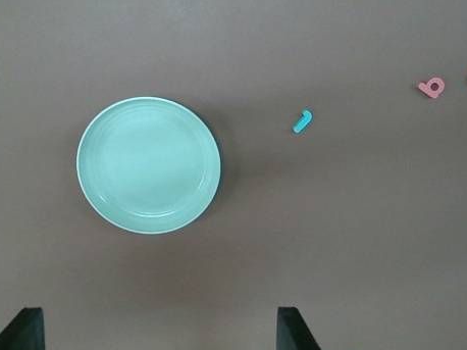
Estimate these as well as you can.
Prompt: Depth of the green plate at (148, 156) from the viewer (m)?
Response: Approximately 0.558 m

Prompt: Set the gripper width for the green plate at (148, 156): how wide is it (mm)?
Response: Approximately 196 mm

